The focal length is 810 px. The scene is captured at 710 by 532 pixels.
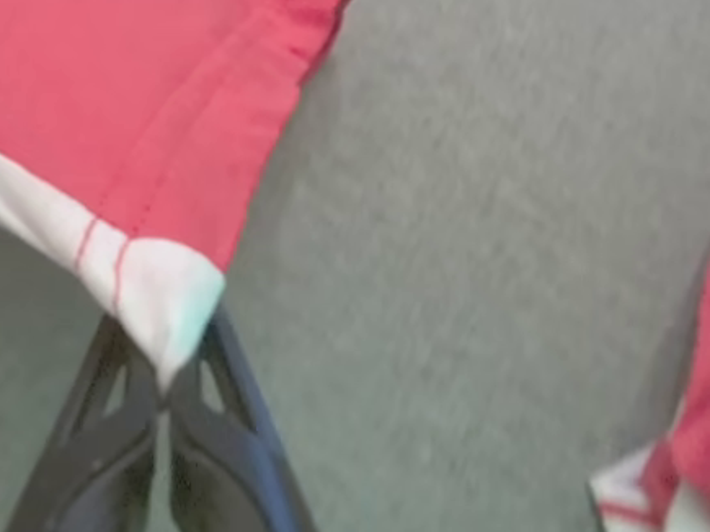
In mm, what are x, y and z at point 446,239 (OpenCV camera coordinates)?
(21, -7, 206)

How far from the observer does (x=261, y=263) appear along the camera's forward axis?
0.187 meters

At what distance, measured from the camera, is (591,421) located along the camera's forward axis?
0.197 metres

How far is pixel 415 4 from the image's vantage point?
0.240 meters

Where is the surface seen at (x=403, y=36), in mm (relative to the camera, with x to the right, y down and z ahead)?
(13, -64, 232)

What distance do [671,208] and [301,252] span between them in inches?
4.01

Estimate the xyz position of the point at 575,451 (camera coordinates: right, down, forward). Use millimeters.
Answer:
(46, 40, 192)

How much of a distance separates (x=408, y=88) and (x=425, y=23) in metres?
0.026

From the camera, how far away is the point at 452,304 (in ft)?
0.651

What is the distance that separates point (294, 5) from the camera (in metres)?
0.215

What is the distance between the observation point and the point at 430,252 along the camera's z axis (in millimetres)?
202

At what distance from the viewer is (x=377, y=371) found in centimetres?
18.5

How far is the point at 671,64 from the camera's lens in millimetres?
262

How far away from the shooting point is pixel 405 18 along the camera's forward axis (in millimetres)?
235

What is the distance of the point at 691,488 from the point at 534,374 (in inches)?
1.55

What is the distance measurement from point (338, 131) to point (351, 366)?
0.204ft

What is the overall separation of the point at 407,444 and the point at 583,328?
0.054 m

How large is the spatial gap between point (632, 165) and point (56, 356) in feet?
0.522
